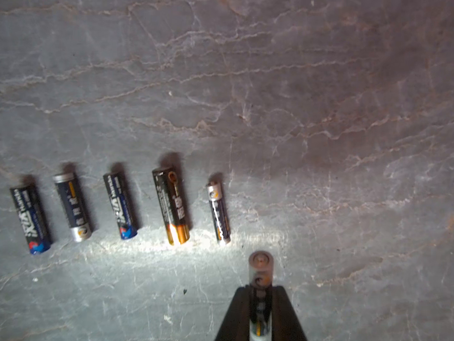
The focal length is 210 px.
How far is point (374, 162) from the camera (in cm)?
15.7
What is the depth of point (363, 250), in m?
0.17
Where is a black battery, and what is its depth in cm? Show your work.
Position in the image: (26, 198)
Endpoints: (22, 186), (42, 252)
Apparent size = sqrt((42 - 22)**2 + (252 - 186)**2) = 69 px
True size ~ 4.2 cm
Depth = focal length * true size / apparent size = 210 * 4.2 / 69 = 12.8 cm
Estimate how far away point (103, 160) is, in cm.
13.6
